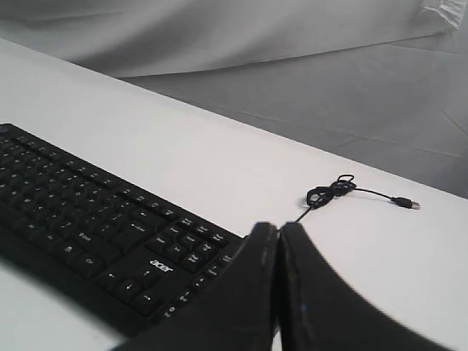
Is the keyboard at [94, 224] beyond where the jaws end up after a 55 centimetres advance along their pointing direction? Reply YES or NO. NO
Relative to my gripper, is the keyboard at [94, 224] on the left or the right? left
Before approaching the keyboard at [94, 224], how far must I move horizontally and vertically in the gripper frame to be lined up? left: 15.8 centimetres; down: 11.6 centimetres
